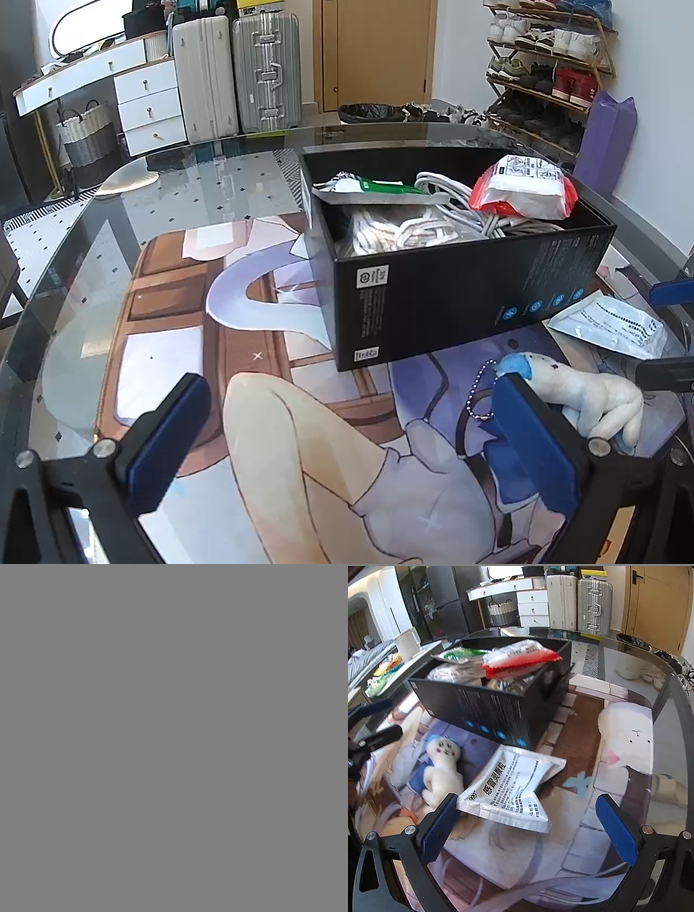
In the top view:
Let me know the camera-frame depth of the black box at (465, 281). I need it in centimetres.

14.9 cm.

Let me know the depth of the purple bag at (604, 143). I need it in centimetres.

98.8 cm or so.

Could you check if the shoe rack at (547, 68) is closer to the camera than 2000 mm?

Yep.

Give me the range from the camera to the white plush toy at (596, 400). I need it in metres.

Roughly 0.119 m.

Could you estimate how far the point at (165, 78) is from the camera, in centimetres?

Its depth is about 130.8 cm.

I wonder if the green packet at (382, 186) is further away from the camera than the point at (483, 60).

Nope.

